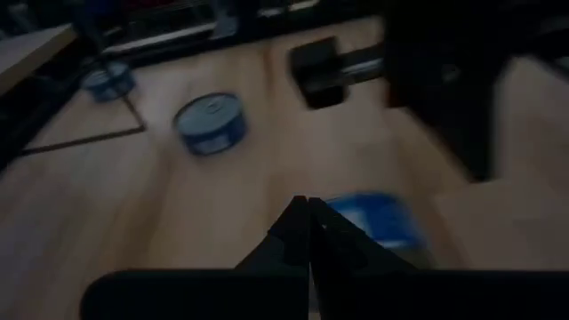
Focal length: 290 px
Q1. Determine whether the flat blue tin @ x=211, y=123 is narrower than 7 in.
A1. Yes

Q2. For this image, determine the depth of the flat blue tin @ x=211, y=123. [inches]
A2. ~12.8 in

